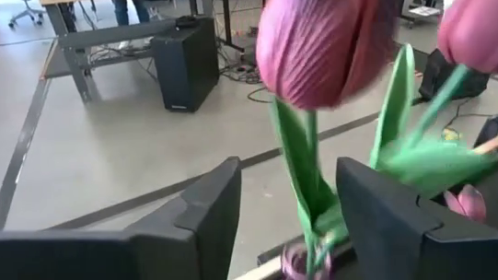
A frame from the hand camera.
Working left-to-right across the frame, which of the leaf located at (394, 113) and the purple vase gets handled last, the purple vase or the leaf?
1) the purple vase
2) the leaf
2) the leaf
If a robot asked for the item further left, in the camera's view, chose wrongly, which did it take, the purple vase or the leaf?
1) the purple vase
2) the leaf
2) the leaf
